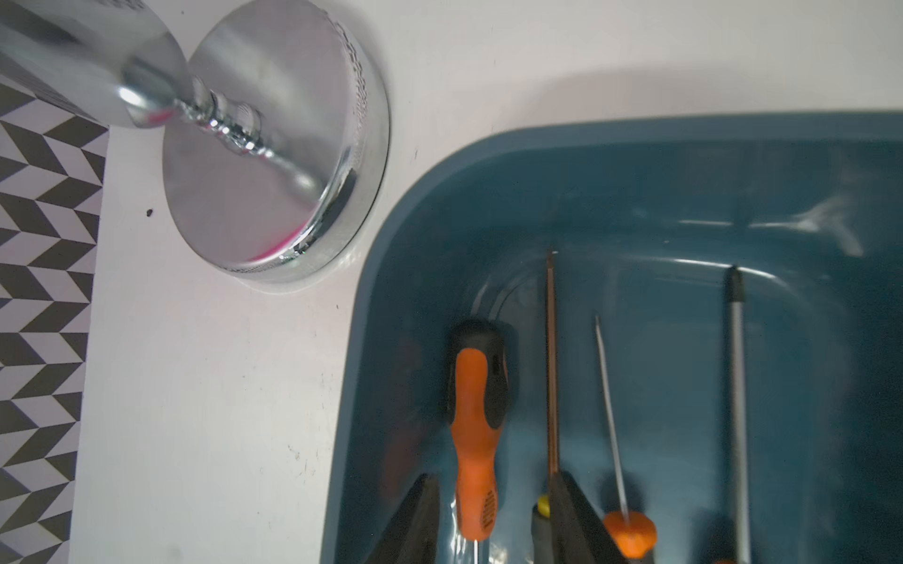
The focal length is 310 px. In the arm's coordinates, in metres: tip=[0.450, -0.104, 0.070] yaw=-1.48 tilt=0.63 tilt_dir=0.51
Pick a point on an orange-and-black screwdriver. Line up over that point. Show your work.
Orange-and-black screwdriver: at (477, 414)
Where the gripper would land: (498, 442)
Offset right in the picture ~ -0.007 m
Offset up in the picture ~ 0.011 m
Picture right, in the arm's axes = (cos(yaw), sin(yaw)) = (cos(-1.48), sin(-1.48)) = (0.091, -0.996)
Picture up, in the arm's axes = (-sin(yaw), cos(yaw)) = (0.996, 0.091)
Move = offset right * picture right + offset up * picture up = -0.007 * (0.091, -0.996) + 0.011 * (0.996, 0.091) = (0.010, 0.008) m
New position = tip + move = (0.450, -0.104) + (0.010, 0.008) = (0.460, -0.096) m
Length of the move = sqrt(0.010**2 + 0.008**2) = 0.013 m
Lined up already (within 0.02 m)? 0.013 < 0.02, so yes
